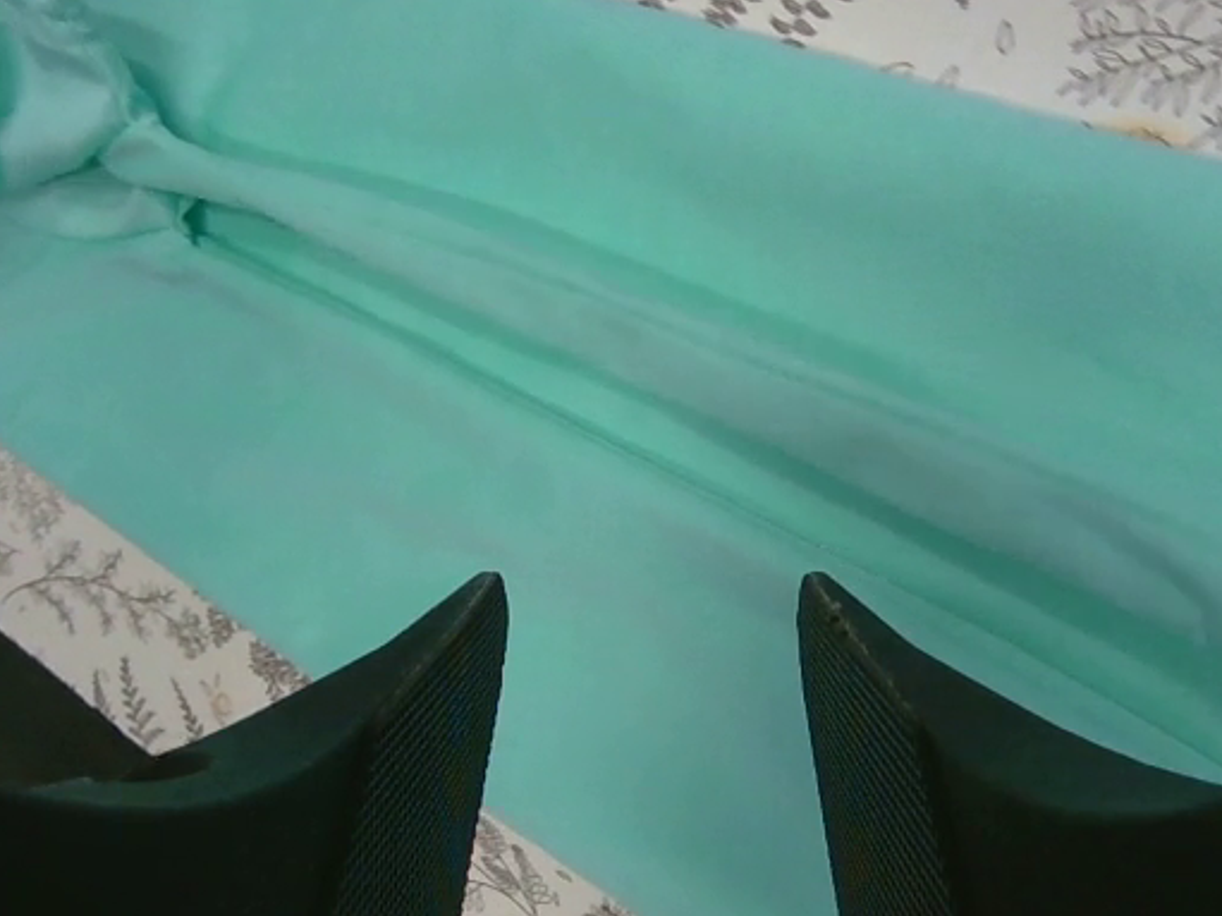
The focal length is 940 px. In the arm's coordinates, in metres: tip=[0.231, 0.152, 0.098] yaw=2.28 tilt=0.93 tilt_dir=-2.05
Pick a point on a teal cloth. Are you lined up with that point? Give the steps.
Teal cloth: pixel (383, 269)
Where the gripper would land, going straight down: (821, 541)
Offset right in the image ≈ -0.129 m
Offset up in the image ≈ 0.075 m
Image right, in the arm's axes = (cos(yaw), sin(yaw)) = (cos(2.28), sin(2.28)) = (-0.651, 0.759)
Image up, in the arm's axes = (-sin(yaw), cos(yaw)) = (-0.759, -0.651)
Move = offset right × image right + offset up × image up = -0.129 × (-0.651, 0.759) + 0.075 × (-0.759, -0.651) = (0.027, -0.147) m
Goal = tip + move = (0.231, 0.152) + (0.027, -0.147) = (0.258, 0.005) m
Length of the move = √(0.027² + (-0.147)²) = 0.149 m
Lined up (within 0.02 m)? 0.149 ≥ 0.02, so no
